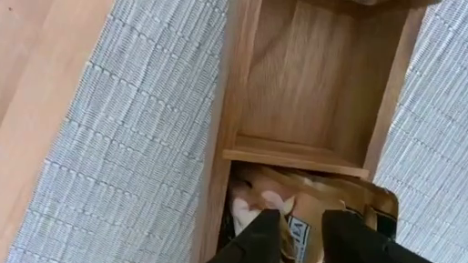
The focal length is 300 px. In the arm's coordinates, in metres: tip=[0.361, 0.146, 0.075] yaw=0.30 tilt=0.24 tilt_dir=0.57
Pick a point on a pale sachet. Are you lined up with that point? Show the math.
Pale sachet: at (330, 202)
Going straight down, the gripper lands at: (296, 210)
Offset right in the image ≈ 0.014 m
Offset up in the image ≈ 0.002 m
Image right, in the arm's axes = (cos(yaw), sin(yaw)) = (cos(0.30), sin(0.30)) = (0.955, 0.296)
Image up, in the arm's axes = (-sin(yaw), cos(yaw)) = (-0.296, 0.955)
Move = offset right × image right + offset up × image up = 0.014 × (0.955, 0.296) + 0.002 × (-0.296, 0.955) = (0.013, 0.006) m
Target = tip + move = (0.361, 0.146) + (0.013, 0.006) = (0.374, 0.152) m
Length of the move = √(0.013² + 0.006²) = 0.014 m
Lined up (within 0.02 m)? 0.014 < 0.02, so yes
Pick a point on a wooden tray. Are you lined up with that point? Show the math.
Wooden tray: at (308, 82)
Going straight down, the gripper lands at: (296, 210)
Offset right in the image ≈ 0.025 m
Offset up in the image ≈ 0.047 m
Image right, in the arm's axes = (cos(yaw), sin(yaw)) = (cos(0.30), sin(0.30)) = (0.955, 0.296)
Image up, in the arm's axes = (-sin(yaw), cos(yaw)) = (-0.296, 0.955)
Move = offset right × image right + offset up × image up = 0.025 × (0.955, 0.296) + 0.047 × (-0.296, 0.955) = (0.010, 0.052) m
Target = tip + move = (0.361, 0.146) + (0.010, 0.052) = (0.371, 0.198) m
Length of the move = √(0.010² + 0.052²) = 0.053 m
Lined up (within 0.02 m)? 0.053 ≥ 0.02, so no
